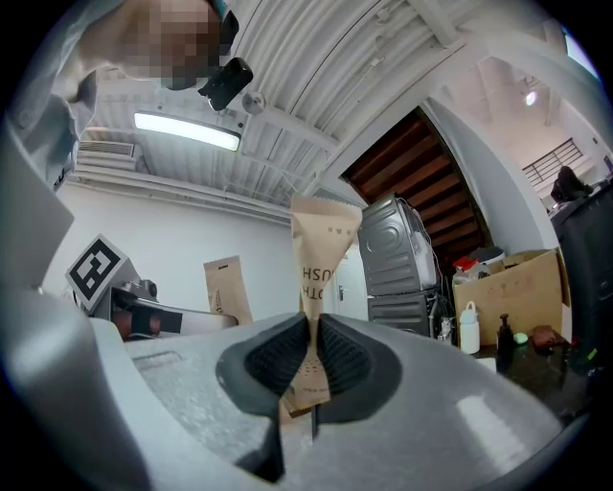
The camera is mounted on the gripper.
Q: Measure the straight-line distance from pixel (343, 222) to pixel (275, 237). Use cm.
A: 259.2
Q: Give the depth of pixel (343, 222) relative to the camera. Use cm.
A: 9.7
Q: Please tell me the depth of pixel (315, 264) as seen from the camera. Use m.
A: 0.096
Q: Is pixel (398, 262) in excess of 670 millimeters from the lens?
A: Yes
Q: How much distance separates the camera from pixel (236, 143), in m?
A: 1.224
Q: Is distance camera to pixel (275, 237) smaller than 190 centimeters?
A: No
